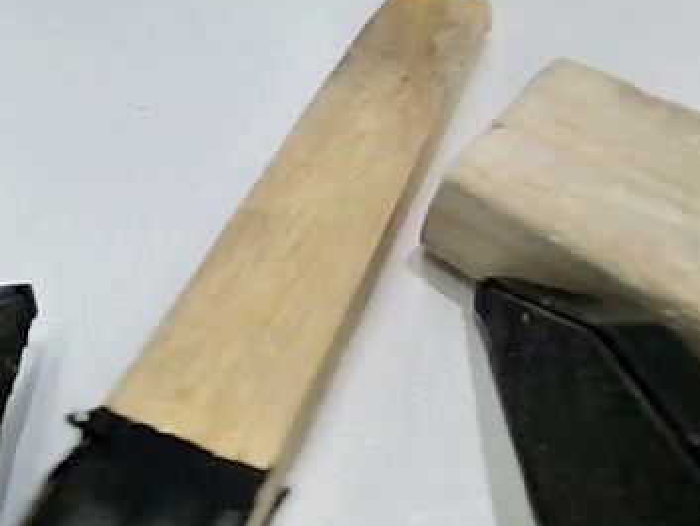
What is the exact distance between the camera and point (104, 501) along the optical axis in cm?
7.3

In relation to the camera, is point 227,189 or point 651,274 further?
point 227,189

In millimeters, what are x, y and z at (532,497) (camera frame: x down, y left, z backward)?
(32, -25, -84)

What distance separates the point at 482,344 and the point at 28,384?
0.077 metres

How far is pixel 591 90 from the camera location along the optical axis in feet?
0.380

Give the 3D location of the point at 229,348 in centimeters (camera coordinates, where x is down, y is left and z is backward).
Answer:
(1.2, 1.8, -8.6)

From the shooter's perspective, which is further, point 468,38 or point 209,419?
point 468,38

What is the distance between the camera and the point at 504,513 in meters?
0.086

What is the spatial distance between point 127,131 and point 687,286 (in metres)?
0.116

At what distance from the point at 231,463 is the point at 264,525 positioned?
12 millimetres

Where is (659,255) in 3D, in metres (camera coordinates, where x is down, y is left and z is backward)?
(-0.001, -0.045, -0.092)

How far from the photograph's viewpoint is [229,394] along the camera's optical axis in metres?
0.081

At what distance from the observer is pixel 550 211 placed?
0.097 m

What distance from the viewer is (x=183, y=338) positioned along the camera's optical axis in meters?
0.087

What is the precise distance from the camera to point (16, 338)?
81 millimetres

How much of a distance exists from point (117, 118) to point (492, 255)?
94 millimetres

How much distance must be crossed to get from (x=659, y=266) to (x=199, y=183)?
87 millimetres

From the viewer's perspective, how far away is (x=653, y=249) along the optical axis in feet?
0.305

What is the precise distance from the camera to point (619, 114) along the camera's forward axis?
0.112m

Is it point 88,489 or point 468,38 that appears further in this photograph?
point 468,38

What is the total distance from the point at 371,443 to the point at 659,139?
0.071 meters
